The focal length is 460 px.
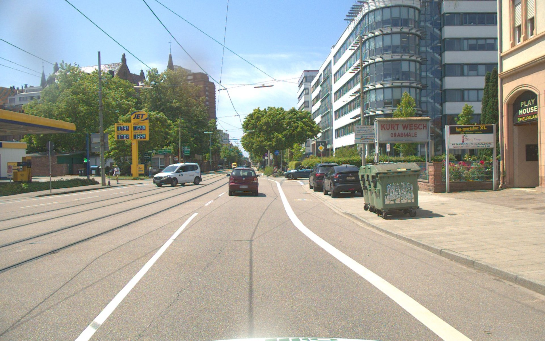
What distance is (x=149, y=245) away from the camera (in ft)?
30.1

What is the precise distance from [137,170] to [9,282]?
172 feet

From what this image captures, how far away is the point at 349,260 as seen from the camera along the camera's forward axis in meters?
7.76

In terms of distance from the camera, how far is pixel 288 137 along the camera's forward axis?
198 feet

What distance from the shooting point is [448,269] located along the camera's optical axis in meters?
7.02

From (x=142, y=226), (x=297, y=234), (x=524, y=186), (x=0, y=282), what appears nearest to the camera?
(x=0, y=282)

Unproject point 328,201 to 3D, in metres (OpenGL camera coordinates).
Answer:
(2.33, -1.44, -20.86)

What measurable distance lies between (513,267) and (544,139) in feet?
42.7

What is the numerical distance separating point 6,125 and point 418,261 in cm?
3782

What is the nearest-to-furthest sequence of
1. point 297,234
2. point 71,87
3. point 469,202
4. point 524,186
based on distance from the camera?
point 297,234 < point 469,202 < point 524,186 < point 71,87

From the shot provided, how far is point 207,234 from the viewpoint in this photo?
34.9 ft

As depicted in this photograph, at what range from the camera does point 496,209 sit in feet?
43.6

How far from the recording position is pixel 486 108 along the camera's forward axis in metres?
21.7

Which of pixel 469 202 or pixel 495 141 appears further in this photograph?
pixel 495 141

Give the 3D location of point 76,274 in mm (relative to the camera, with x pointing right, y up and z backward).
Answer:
(-2947, -1490, -6749)

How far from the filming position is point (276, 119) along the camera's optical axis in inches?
2378

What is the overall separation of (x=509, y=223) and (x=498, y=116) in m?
12.2

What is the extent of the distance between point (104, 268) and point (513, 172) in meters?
18.8

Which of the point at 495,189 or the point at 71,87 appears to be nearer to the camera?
the point at 495,189

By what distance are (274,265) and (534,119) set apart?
15969mm

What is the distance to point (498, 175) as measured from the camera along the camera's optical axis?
2094cm

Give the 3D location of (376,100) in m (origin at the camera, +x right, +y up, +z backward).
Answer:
(12.31, 7.93, -56.83)

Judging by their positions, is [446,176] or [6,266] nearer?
[6,266]
